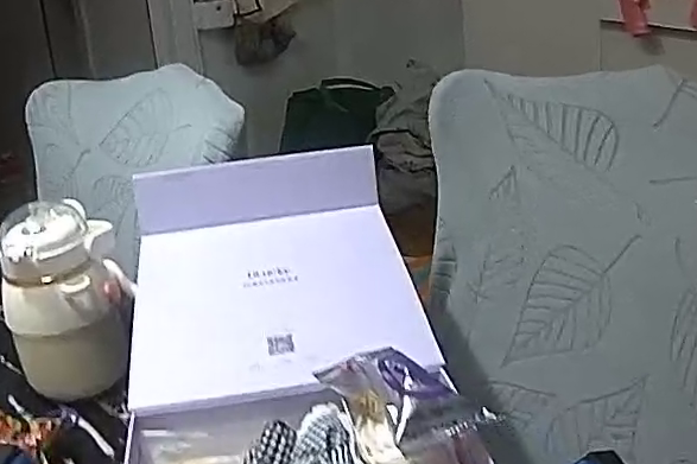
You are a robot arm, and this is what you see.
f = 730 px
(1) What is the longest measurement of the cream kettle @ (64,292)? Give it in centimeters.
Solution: 16.5 cm
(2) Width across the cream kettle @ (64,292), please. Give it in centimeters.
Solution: 10.8 cm
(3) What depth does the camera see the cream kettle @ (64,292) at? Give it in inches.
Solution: 21.8 in
